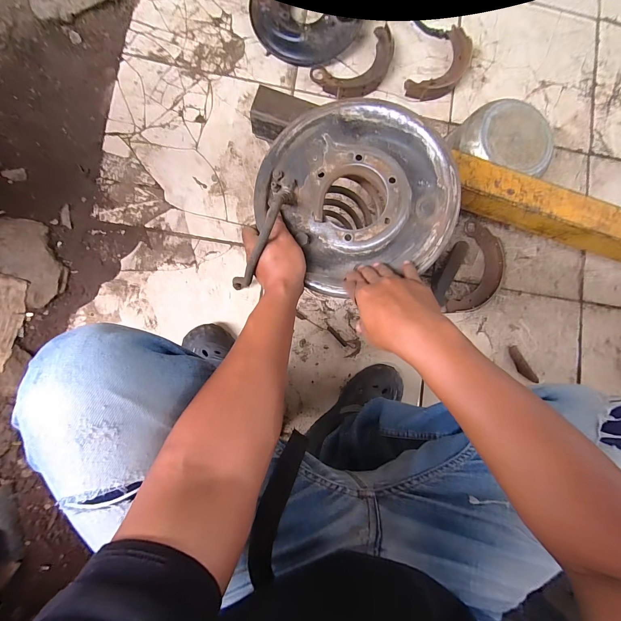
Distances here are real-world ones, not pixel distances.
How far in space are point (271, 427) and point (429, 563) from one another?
233 millimetres

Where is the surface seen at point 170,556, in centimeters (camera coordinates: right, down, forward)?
(-8.2, 14.4, 17.6)

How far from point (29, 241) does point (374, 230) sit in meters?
0.71

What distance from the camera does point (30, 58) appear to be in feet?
2.17

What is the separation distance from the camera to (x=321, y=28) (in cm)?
70.1

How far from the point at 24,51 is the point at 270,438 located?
0.98 metres

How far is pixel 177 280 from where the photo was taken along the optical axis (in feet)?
2.19

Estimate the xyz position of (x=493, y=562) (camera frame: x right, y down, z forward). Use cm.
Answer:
(19.8, 27.3, 32.6)

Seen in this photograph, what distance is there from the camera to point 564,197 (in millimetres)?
596

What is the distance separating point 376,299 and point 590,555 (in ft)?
0.78

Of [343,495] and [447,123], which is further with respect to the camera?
[447,123]

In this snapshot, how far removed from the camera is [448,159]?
0.39 meters

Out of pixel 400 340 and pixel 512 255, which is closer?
pixel 400 340

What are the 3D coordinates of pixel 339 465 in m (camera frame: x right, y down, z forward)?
(0.048, 0.259, 0.505)

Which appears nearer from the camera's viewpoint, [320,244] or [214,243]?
[320,244]

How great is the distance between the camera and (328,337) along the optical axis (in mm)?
693

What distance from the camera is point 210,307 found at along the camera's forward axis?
670mm

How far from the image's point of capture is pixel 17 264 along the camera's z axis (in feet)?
2.02

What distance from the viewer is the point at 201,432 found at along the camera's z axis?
9.50 inches

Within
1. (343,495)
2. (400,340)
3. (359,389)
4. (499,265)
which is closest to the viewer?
(400,340)

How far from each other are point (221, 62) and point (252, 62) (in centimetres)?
7.3

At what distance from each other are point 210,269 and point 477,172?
58.1 cm

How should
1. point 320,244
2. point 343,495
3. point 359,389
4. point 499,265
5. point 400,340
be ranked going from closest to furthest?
point 400,340 → point 343,495 → point 320,244 → point 359,389 → point 499,265
